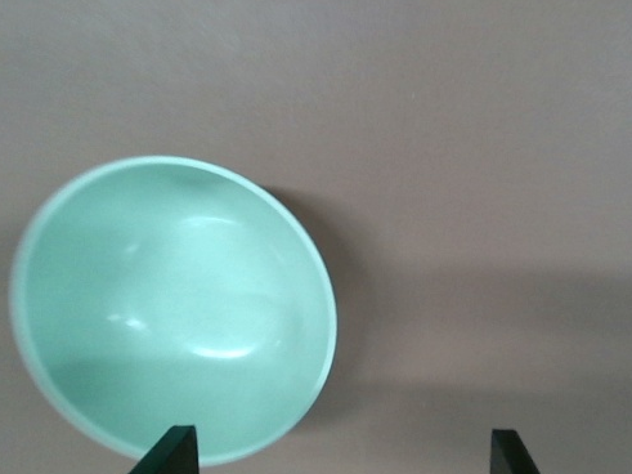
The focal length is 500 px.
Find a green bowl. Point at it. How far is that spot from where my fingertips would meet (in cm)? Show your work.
Where the fingertips would meet: at (348, 439), depth ~ 16.4 cm
Green bowl: at (174, 302), depth ~ 25.7 cm
Ahead = object depth - fingertip depth = 25.7 - 16.4 = 9.3 cm
Right of the fingertips ~ -9.7 cm
Down from the fingertips ~ -3.7 cm
Distance = sqrt(ahead**2 + right**2 + down**2) = sqrt(9.3**2 + (-9.7)**2 + (-3.7)**2) = 13.9 cm
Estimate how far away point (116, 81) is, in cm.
24.0
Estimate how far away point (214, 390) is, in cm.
25.5
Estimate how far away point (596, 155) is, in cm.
24.3
